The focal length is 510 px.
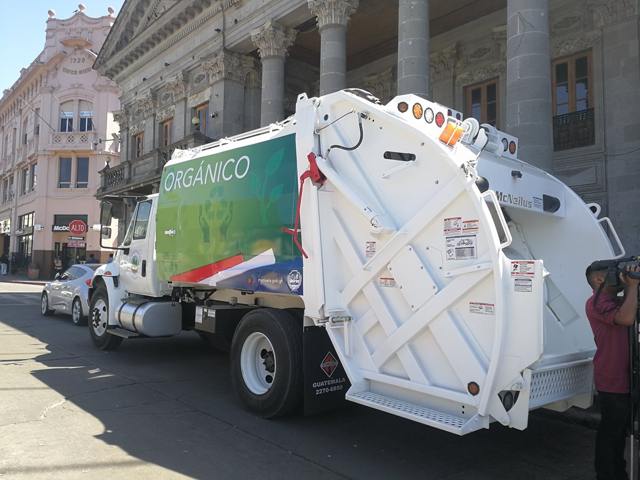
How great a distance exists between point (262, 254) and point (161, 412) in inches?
82.8

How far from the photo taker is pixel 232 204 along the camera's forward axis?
6277mm

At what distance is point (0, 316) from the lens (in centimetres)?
1418

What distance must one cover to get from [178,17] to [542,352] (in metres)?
23.0

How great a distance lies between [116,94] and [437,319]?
41098 mm

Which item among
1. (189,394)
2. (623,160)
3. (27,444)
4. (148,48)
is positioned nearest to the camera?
(27,444)

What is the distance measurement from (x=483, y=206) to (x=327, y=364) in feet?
7.49

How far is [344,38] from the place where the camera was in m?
14.5

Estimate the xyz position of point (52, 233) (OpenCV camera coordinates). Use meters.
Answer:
(-20.27, -0.50, 38.66)

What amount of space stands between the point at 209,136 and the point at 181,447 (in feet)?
59.0

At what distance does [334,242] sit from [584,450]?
122 inches

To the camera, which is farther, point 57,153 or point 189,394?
point 57,153

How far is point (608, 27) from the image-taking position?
41.5 feet

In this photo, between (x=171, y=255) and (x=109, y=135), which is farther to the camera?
(x=109, y=135)

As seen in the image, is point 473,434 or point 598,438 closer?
point 598,438

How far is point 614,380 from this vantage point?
12.4 feet

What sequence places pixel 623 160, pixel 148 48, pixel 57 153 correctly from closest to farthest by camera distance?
pixel 623 160
pixel 148 48
pixel 57 153

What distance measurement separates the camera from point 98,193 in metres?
29.0

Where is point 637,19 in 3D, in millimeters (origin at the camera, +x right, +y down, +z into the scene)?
(7546, -5240, 12141)

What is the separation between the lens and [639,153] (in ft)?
39.0

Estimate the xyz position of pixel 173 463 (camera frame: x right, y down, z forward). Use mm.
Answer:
(-1251, 1901, 4352)

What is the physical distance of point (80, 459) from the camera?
14.3ft

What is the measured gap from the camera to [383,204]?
15.2ft
